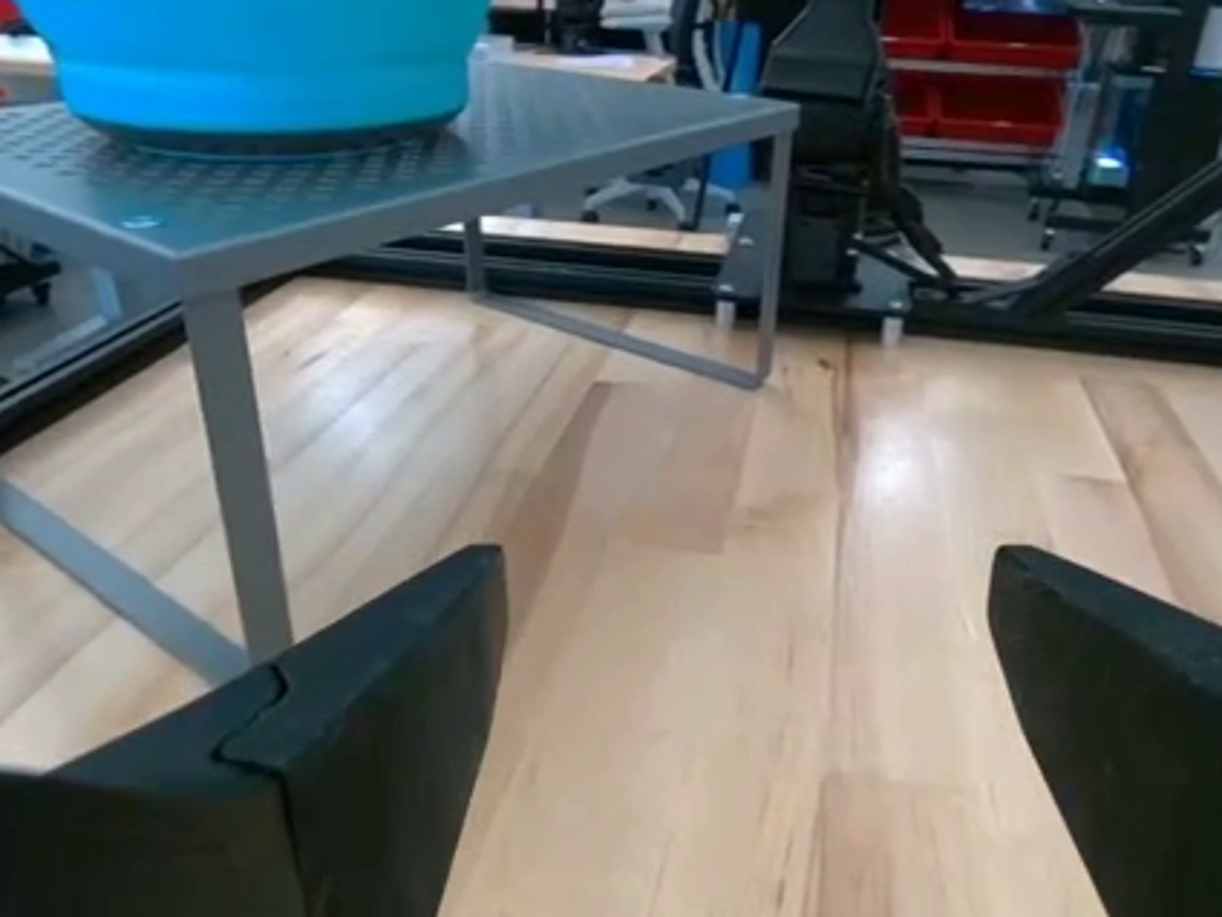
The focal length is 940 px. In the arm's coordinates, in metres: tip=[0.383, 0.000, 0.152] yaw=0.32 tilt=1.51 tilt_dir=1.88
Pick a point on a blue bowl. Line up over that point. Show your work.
Blue bowl: pixel (243, 44)
Going straight down, the gripper lands: below the image
Gap right in the image ≈ -0.140 m
Gap up in the image ≈ 0.206 m
Image right, in the arm's axes = (cos(yaw), sin(yaw)) = (cos(0.32), sin(0.32)) = (0.949, 0.315)
Image up, in the arm's axes = (-sin(yaw), cos(yaw)) = (-0.315, 0.949)
Move = gap right × image right + gap up × image up = -0.140 × (0.949, 0.315) + 0.206 × (-0.315, 0.949) = (-0.198, 0.151) m
New position = tip + move = (0.383, 0.000) + (-0.198, 0.151) = (0.185, 0.151) m
Length of the move = √((-0.198)² + 0.151²) = 0.249 m
Already lined up (within 0.02 m)? 0.249 ≥ 0.02, so no
